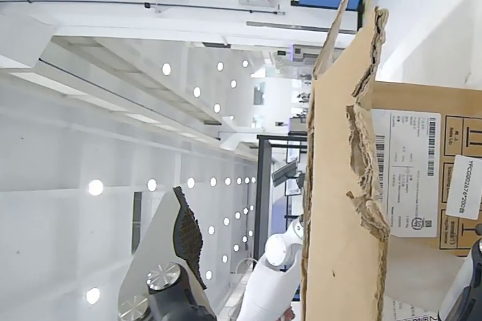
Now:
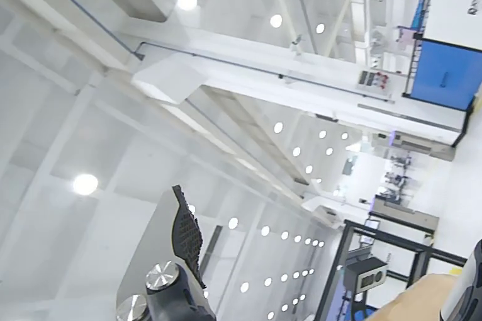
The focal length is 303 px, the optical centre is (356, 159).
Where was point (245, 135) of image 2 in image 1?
[128, 86]
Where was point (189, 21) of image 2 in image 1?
out of view
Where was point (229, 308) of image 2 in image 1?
hidden
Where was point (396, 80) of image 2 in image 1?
out of view
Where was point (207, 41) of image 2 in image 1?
out of view
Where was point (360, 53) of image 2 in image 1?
out of view
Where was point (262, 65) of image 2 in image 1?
out of view
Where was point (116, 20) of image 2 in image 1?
out of view
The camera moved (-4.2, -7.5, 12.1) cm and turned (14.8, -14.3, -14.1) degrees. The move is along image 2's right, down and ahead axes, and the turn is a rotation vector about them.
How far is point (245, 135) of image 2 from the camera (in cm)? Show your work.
Match in image 1: (128, 86)
Lens distortion: small
Without the rotation = (128, 86) rotated by (-14.8, 14.3, 14.1) degrees = (247, 133)
Disparity in x = 247 - 245 = 2 px, too small to triangulate
Depth ≈ 511.3 cm
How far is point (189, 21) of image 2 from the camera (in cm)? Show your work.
Match in image 1: out of view, so can't triangulate
Depth ≈ 384.0 cm
